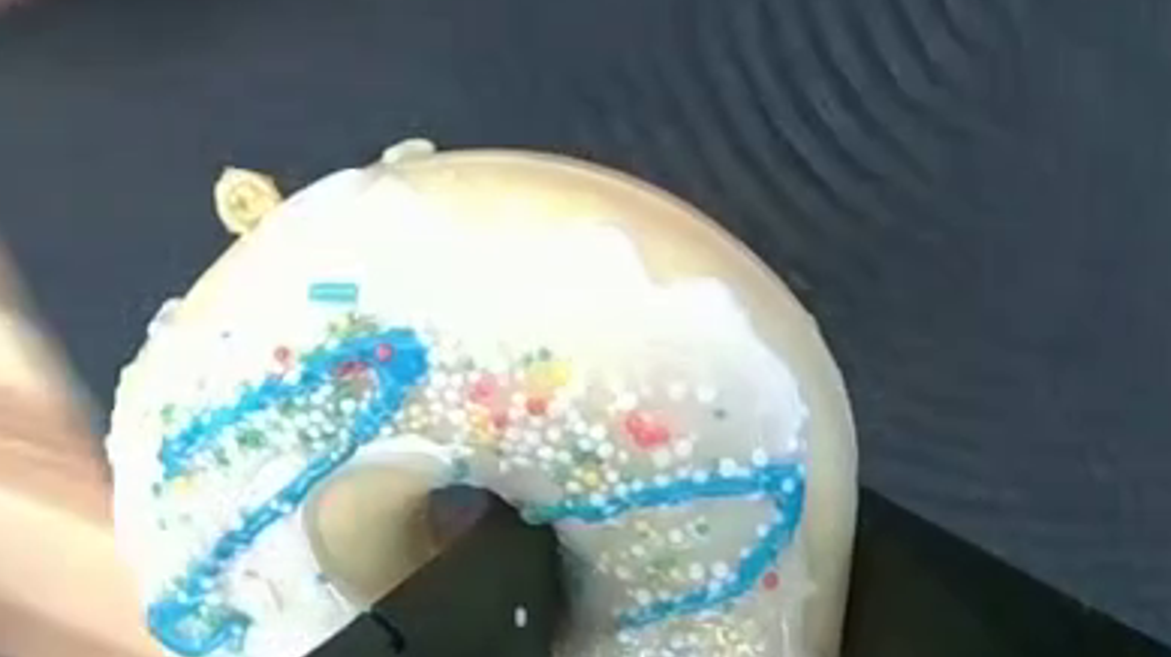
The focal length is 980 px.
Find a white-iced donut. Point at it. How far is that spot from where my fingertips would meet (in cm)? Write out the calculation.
Where the fingertips would meet: pixel (690, 524), depth: about 10.9 cm
White-iced donut: pixel (507, 471), depth: about 9.0 cm
Forward = object depth - fingertip depth = 9.0 - 10.9 = -1.9 cm
Right of the fingertips: about -1.9 cm
Down from the fingertips: about -0.8 cm
Total distance = sqrt(forward^2 + right^2 + down^2) = sqrt((-1.9)^2 + (-1.9)^2 + (-0.8)^2) = 2.8 cm
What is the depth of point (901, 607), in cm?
8.5
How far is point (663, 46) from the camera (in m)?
0.137
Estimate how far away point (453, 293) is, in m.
0.086
